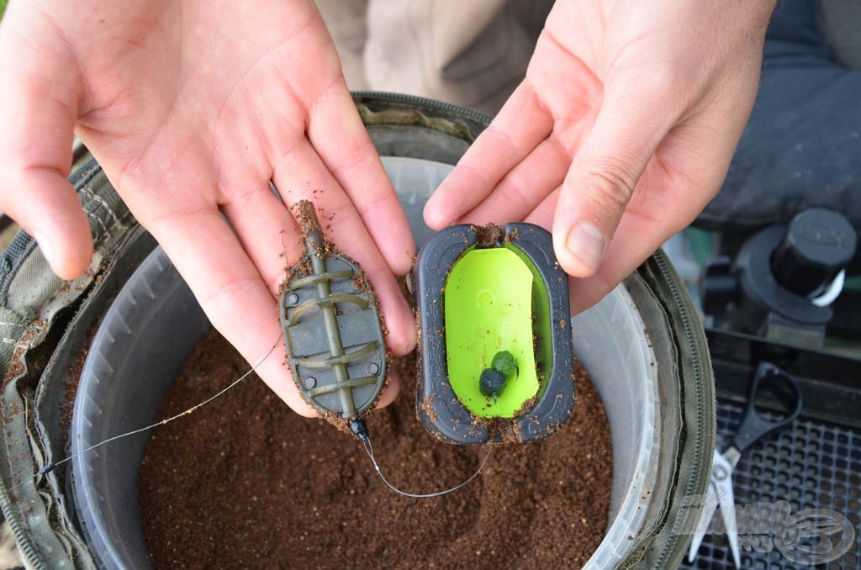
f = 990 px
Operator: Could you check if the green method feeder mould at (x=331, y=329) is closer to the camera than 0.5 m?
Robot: Yes.
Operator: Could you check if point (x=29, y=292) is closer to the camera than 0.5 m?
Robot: Yes.
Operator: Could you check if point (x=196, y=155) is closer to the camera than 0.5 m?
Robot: Yes.
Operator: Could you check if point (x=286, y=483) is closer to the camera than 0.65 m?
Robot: Yes.
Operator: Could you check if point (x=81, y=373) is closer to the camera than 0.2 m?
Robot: No.
